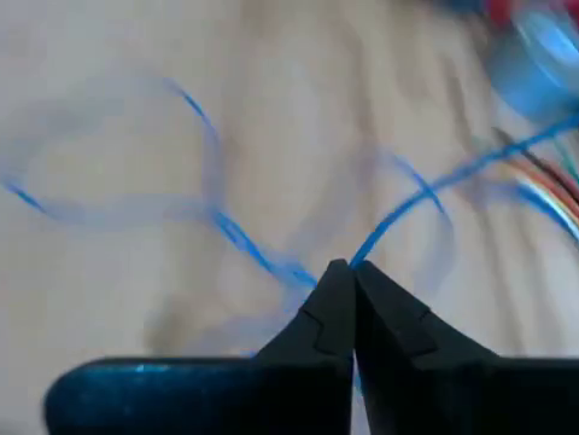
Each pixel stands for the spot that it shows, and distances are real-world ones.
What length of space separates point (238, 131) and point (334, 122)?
0.266ft

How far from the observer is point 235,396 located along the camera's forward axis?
34mm

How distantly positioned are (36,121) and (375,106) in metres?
0.245

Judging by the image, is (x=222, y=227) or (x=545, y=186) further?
(x=545, y=186)

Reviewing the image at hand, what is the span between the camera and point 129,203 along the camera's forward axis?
228mm

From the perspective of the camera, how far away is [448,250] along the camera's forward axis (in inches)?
11.61

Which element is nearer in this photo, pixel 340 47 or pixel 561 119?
pixel 340 47

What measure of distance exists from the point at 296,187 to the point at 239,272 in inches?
2.88

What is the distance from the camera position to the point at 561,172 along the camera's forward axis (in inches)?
15.33

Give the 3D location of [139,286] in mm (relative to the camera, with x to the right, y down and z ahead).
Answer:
(-79, 37, 212)

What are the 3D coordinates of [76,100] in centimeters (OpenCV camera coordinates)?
(-12.8, -7.1, 24.3)

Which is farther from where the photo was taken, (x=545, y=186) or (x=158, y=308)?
(x=545, y=186)

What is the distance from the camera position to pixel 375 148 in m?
0.313

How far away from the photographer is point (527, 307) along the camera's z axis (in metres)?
0.299

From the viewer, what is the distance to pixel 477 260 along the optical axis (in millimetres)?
301

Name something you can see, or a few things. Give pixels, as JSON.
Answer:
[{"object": "cord", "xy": [247, 247]}]

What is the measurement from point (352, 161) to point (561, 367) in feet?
0.894

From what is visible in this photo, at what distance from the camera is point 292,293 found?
0.239m
